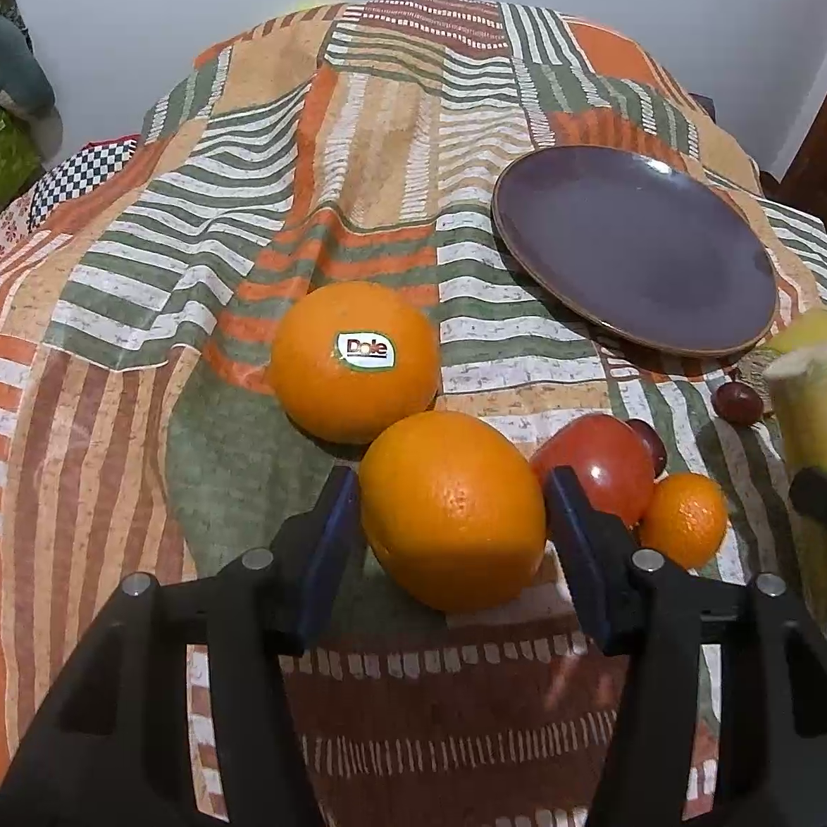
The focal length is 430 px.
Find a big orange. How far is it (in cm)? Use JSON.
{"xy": [353, 358], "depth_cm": 14.1}
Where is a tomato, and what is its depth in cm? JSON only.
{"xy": [612, 463], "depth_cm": 13.1}
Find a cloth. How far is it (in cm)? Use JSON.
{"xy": [342, 141], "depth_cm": 24.8}
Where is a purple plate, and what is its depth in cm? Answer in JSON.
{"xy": [651, 256], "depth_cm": 24.2}
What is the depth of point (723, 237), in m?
0.254
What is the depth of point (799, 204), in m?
1.504
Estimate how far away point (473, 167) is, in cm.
26.4
